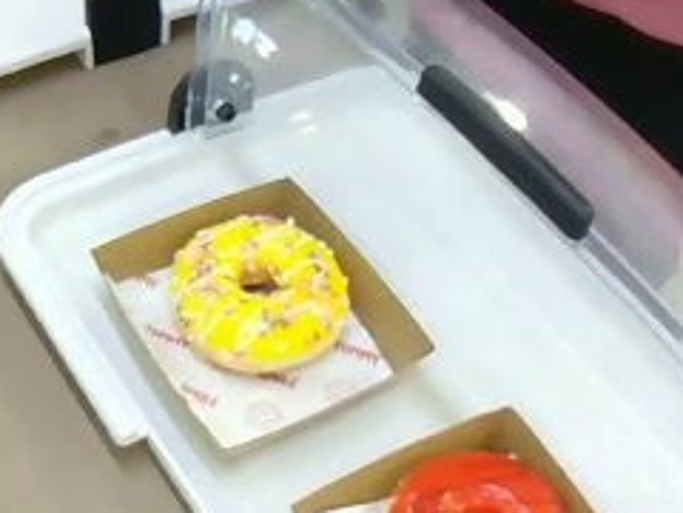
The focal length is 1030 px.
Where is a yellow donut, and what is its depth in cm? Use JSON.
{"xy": [254, 286], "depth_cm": 54.1}
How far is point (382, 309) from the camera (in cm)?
54.0
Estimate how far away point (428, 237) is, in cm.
60.2
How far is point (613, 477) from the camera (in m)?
0.517
